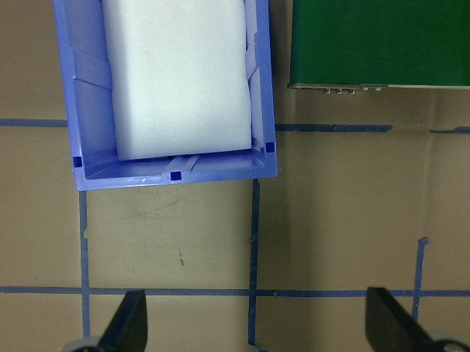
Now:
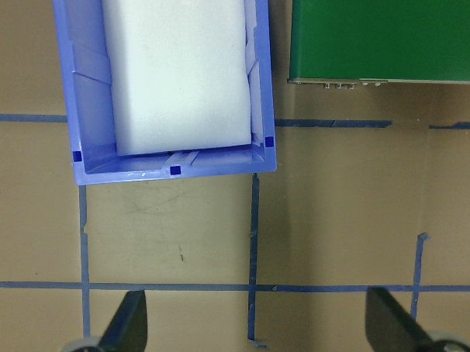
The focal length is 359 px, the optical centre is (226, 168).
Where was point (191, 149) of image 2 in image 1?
[192, 153]
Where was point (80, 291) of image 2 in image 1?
[80, 295]
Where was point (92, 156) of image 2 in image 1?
[93, 161]
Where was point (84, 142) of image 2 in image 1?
[84, 147]
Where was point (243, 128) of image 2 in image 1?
[244, 133]
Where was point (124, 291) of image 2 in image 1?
[124, 294]
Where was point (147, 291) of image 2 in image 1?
[148, 296]
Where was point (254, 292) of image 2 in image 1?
[255, 297]
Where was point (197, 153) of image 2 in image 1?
[197, 158]
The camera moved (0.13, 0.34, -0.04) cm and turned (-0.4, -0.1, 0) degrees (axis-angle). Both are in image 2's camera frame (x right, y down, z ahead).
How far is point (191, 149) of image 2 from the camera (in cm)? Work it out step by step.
Same point in image 1: (192, 153)
Lens distortion: small
With the camera's turn undone = (192, 153) rotated by (0.4, 0.1, 0) degrees = (193, 150)
Disparity in x = 193 − 191 = 2 px, too small to triangulate
Depth ≈ 45.3 cm
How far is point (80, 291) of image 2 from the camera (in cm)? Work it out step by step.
Same point in image 1: (80, 295)
Lens distortion: small
With the camera's turn undone = (80, 295) rotated by (0.4, 0.1, 0) degrees = (81, 292)
Disparity in x = 81 − 80 = 1 px, too small to triangulate
Depth ≈ 52.4 cm
